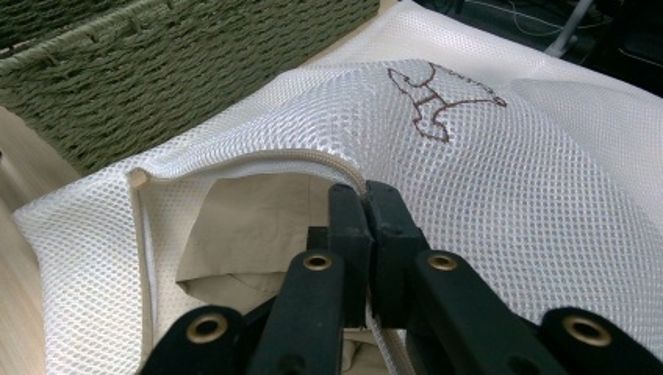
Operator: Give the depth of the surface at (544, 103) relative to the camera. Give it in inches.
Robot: 12.6in
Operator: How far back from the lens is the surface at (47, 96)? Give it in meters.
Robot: 0.202m
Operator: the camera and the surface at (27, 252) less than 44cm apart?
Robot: yes
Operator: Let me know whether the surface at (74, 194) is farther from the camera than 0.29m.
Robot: no
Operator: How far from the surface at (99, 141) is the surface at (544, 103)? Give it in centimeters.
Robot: 38.1cm
